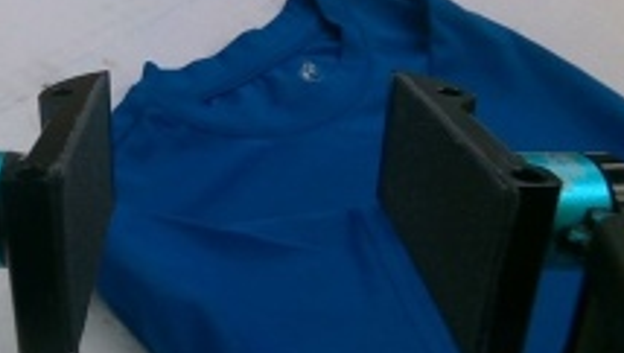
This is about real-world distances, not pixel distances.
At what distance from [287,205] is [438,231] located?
0.487 feet

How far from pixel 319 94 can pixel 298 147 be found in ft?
0.12

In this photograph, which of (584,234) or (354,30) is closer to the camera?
(584,234)

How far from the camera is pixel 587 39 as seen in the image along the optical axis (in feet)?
1.37

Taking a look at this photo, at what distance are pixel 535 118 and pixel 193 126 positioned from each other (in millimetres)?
175

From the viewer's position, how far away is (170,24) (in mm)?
301

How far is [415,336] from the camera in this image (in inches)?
8.78

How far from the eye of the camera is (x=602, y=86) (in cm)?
34.1

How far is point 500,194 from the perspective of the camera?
0.08 metres

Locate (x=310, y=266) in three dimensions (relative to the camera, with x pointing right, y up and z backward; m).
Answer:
(-0.002, -0.031, -0.228)

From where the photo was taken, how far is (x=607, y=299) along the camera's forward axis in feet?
0.24

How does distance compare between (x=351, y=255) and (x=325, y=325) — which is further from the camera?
(x=351, y=255)

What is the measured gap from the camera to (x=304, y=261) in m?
0.23

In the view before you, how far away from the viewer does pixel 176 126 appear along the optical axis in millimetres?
247

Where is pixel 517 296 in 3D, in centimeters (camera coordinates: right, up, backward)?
(2.4, -1.4, -8.4)

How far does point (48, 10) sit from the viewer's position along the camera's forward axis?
279 mm

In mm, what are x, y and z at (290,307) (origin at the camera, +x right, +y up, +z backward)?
(-8, -42, -213)

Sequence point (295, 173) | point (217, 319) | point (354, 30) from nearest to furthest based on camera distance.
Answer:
point (217, 319) < point (295, 173) < point (354, 30)

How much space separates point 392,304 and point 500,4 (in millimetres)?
256

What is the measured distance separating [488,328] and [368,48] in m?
0.26

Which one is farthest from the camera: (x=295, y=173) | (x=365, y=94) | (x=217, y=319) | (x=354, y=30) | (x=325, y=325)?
(x=354, y=30)

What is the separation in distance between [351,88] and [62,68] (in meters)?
0.13
